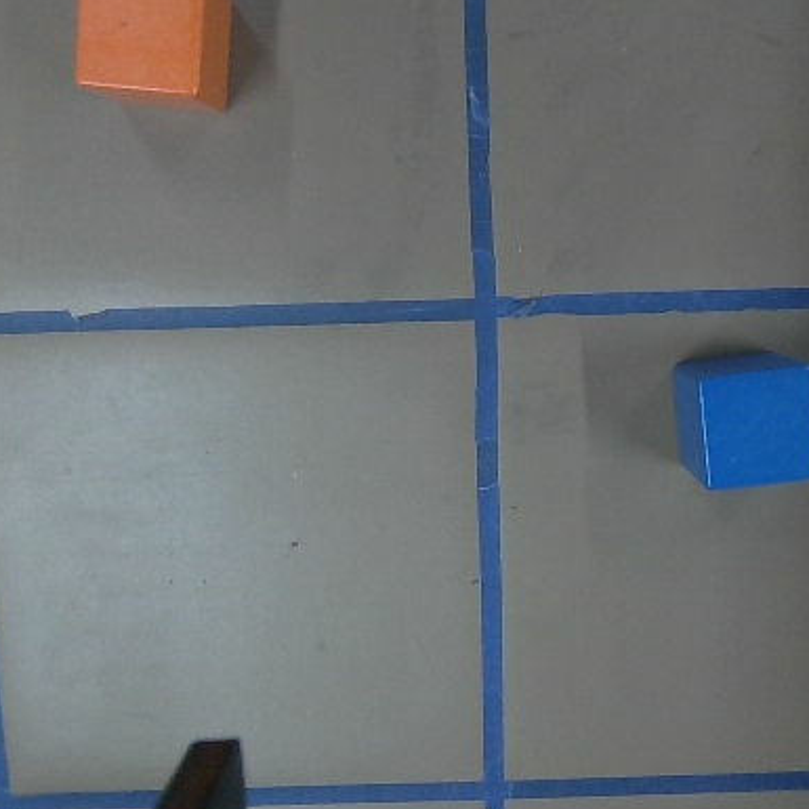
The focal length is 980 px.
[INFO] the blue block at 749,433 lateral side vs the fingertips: right
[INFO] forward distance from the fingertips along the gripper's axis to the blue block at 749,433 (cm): 24.9
